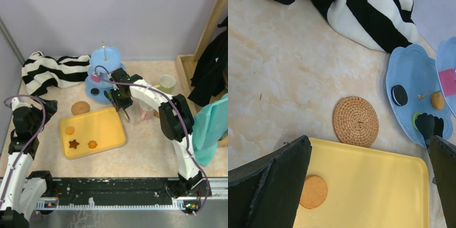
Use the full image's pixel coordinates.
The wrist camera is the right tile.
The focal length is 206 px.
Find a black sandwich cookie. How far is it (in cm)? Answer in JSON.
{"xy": [399, 95], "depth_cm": 44.3}
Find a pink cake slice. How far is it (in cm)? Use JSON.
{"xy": [450, 81], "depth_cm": 36.3}
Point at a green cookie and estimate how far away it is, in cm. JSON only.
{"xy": [414, 119], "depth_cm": 47.0}
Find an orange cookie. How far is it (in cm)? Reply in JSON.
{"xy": [437, 100], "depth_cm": 52.5}
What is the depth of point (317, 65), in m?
0.344
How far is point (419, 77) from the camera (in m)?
0.513
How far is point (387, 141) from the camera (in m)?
0.413
